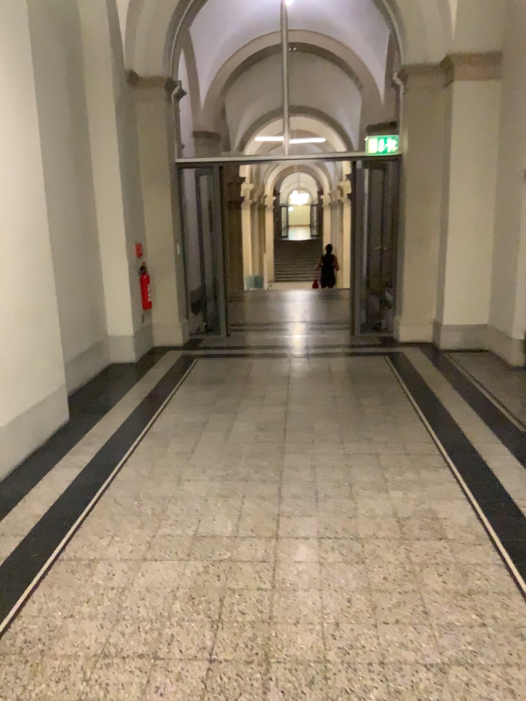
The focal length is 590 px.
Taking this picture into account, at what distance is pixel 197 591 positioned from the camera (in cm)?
243

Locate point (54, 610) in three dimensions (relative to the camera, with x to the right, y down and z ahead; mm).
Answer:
(-821, 1062, 2336)

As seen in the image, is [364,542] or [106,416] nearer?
[364,542]

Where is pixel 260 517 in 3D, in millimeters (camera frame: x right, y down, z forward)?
(-8, 892, 3008)

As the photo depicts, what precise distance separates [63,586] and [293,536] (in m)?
1.05

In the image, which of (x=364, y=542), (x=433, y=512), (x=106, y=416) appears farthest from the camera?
(x=106, y=416)

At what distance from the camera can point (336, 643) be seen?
2.12m

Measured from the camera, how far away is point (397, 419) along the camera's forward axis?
4324 millimetres

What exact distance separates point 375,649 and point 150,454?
2.09 metres

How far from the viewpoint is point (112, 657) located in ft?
6.84

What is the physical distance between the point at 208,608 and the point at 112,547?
66 centimetres

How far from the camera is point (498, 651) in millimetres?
2053

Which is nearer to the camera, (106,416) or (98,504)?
(98,504)

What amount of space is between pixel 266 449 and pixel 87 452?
118cm

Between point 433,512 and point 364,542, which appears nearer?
point 364,542

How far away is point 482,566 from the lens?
254cm

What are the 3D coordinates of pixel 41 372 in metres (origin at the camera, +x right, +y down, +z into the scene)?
(-1.50, 0.20, 4.02)

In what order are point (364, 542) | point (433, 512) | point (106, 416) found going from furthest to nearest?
point (106, 416)
point (433, 512)
point (364, 542)

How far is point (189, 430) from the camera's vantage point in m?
4.23

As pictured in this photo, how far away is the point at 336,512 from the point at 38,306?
2385mm

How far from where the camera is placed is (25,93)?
374cm

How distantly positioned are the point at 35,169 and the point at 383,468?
2.92 metres

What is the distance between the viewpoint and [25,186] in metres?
3.78
